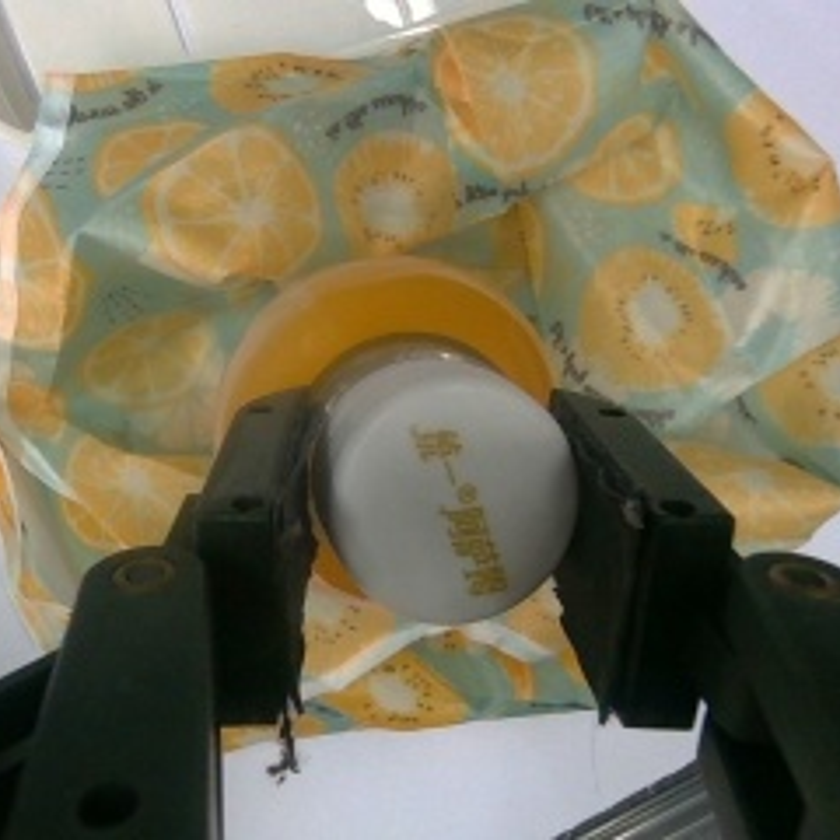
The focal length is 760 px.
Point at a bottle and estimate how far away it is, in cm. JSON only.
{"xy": [449, 502], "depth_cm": 8.9}
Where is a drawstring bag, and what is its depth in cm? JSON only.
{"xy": [663, 264], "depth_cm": 24.1}
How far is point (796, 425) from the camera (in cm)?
22.8
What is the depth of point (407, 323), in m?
0.132
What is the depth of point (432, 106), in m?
0.223
